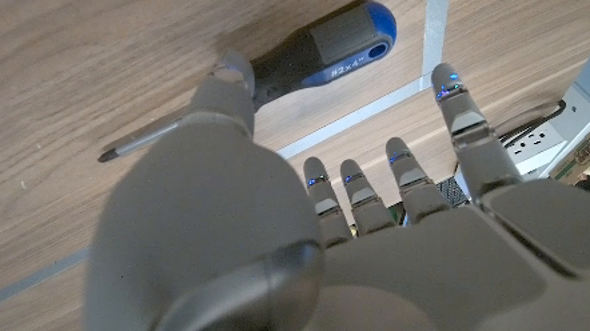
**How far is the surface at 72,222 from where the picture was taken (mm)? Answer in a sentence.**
From the lens, the surface at 72,222 is about 277 mm away.

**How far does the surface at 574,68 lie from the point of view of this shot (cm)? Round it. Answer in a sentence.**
The estimated depth of the surface at 574,68 from the camera is 33 cm.

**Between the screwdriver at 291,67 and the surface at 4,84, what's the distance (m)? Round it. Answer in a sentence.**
Going straight from the screwdriver at 291,67 to the surface at 4,84 covers 0.15 m.

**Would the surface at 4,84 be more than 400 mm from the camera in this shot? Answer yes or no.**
No

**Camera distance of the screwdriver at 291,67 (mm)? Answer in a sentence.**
Relative to the camera, the screwdriver at 291,67 sits at a depth of 181 mm.

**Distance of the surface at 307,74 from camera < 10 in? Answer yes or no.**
Yes

